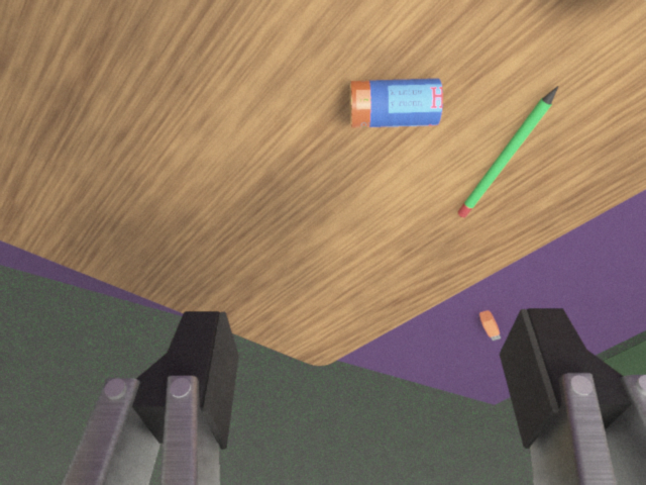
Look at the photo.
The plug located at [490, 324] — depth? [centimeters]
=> 46.1
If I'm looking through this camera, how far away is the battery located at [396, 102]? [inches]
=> 10.6
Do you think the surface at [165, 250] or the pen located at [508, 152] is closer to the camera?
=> pen located at [508, 152]
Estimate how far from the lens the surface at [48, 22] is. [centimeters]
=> 26.0
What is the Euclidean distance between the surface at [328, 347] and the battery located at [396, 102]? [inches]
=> 12.2
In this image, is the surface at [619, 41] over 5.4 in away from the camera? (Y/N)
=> Y
